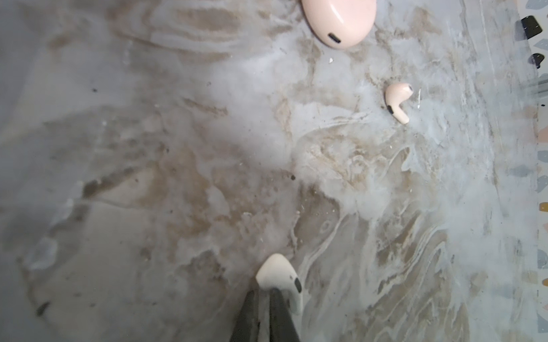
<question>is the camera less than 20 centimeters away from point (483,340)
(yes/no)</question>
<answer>no</answer>
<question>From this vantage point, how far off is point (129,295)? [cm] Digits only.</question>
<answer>7.2</answer>
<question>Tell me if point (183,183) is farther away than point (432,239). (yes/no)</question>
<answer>no</answer>
